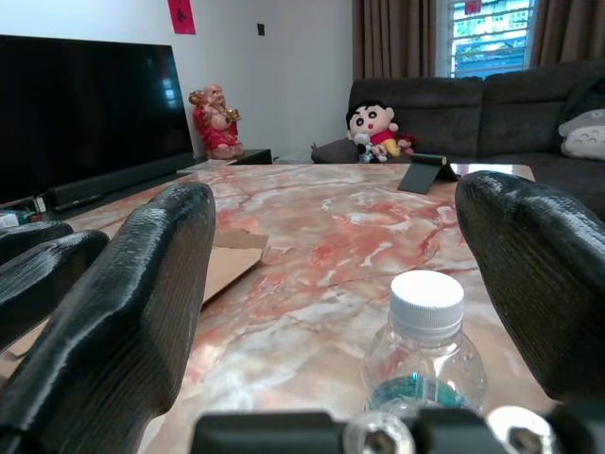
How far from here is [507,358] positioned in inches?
12.17

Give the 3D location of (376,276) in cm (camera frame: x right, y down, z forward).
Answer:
(8.9, 6.5, 45.2)

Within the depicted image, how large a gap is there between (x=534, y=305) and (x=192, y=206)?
6.9 cm

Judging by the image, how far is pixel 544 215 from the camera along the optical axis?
0.067 metres

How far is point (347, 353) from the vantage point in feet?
1.096

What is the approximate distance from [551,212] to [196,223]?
68 millimetres

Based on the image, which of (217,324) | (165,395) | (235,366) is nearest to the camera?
(165,395)

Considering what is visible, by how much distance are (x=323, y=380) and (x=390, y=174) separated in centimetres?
65.7

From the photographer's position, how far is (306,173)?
0.987 meters

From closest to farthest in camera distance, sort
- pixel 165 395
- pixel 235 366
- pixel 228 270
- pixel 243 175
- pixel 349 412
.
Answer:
pixel 165 395, pixel 349 412, pixel 235 366, pixel 228 270, pixel 243 175

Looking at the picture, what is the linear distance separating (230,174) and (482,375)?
0.968 m

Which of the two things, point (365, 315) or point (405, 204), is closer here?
point (365, 315)

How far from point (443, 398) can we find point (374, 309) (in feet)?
0.760

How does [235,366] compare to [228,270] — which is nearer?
[235,366]

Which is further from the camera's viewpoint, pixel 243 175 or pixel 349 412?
pixel 243 175

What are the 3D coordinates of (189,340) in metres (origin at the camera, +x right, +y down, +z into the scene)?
(-0.023, 0.024, 0.078)

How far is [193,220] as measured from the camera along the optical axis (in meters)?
0.079

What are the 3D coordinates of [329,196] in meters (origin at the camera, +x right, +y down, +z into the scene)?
(0.056, -0.051, 0.779)

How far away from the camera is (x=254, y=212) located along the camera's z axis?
0.731 m

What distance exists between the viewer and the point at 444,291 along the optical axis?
0.161 meters

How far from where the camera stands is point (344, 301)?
0.409 metres

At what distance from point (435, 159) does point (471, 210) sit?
701mm

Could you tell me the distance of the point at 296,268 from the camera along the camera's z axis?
493 millimetres
